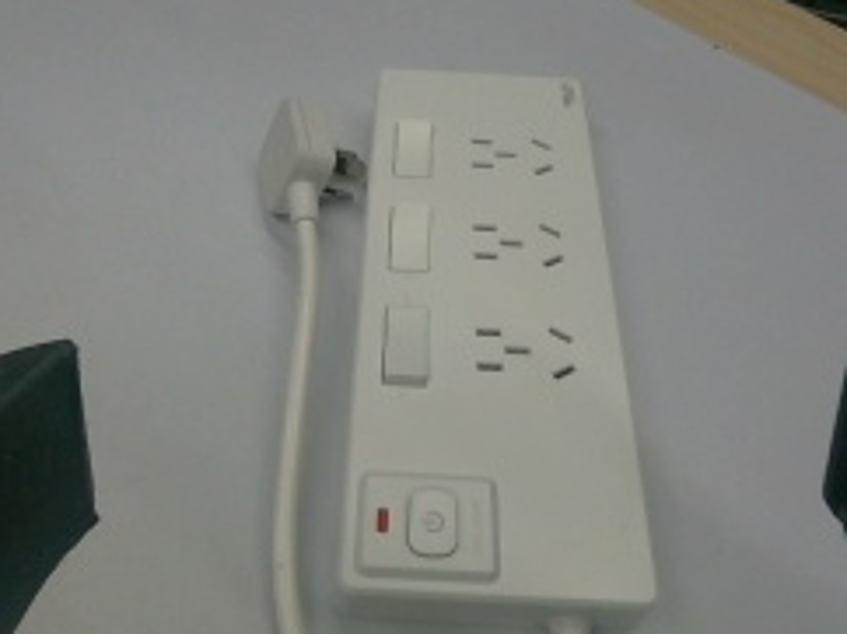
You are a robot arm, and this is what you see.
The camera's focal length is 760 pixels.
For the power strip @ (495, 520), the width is 8 centimeters.
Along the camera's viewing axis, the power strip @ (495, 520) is 21 centimeters out.
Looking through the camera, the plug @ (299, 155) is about 28 centimeters away.
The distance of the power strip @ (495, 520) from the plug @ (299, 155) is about 15 centimeters.
